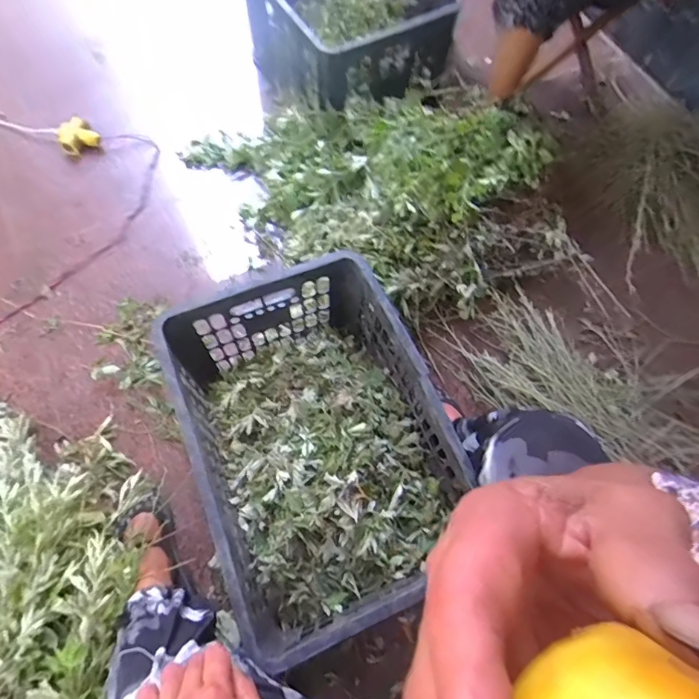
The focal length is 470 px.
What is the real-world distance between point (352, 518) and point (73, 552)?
41.5 centimetres

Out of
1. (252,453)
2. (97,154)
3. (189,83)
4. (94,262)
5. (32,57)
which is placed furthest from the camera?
(189,83)

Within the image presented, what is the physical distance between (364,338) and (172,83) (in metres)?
1.439

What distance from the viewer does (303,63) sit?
1.145 m

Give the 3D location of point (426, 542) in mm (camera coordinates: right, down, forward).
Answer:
(117, 294, 711)

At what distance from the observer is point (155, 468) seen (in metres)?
0.859

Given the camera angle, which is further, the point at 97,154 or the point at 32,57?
the point at 32,57

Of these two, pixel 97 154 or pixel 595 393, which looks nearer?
pixel 595 393

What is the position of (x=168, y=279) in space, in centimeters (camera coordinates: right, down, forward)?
(-40.1, -15.6, 103.3)

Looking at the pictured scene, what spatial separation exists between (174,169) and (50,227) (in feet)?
1.031

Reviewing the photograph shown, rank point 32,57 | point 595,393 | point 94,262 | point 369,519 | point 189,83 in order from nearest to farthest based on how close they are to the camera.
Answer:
point 369,519, point 595,393, point 94,262, point 32,57, point 189,83

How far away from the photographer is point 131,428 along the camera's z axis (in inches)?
34.63

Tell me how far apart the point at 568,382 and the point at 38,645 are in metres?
0.928

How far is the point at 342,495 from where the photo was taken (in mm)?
682

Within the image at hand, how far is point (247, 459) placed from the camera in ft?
2.459

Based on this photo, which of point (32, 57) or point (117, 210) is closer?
point (117, 210)

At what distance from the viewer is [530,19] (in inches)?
36.68

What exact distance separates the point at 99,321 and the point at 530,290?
0.944m

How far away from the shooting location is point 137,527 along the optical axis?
0.749 metres

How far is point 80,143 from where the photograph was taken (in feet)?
3.885

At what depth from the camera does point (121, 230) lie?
3.425 feet

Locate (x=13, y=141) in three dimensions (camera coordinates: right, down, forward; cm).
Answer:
(-84.2, -52.0, 116.7)

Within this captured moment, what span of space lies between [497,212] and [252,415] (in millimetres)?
668
